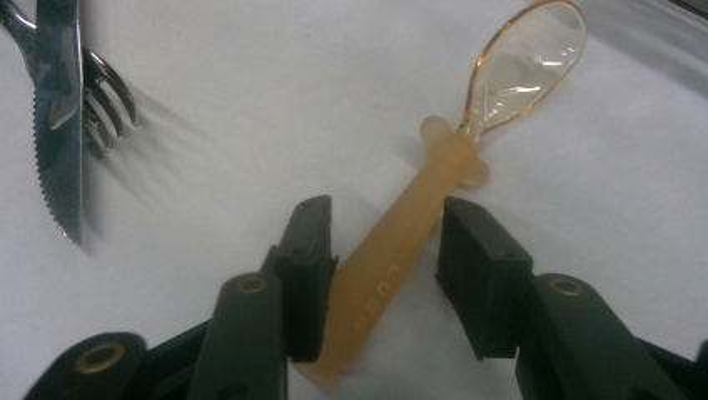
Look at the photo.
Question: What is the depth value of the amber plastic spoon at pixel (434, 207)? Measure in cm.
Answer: From the lens, the amber plastic spoon at pixel (434, 207) is about 9.8 centimeters away.

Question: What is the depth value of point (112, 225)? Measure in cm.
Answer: From the lens, point (112, 225) is about 11.6 centimeters away.

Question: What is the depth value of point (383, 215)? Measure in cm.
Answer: From the lens, point (383, 215) is about 10.4 centimeters away.

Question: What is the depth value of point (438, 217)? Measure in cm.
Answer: From the lens, point (438, 217) is about 10.1 centimeters away.

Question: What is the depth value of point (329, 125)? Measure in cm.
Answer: From the lens, point (329, 125) is about 12.1 centimeters away.

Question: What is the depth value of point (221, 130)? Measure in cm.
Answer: From the lens, point (221, 130) is about 12.2 centimeters away.

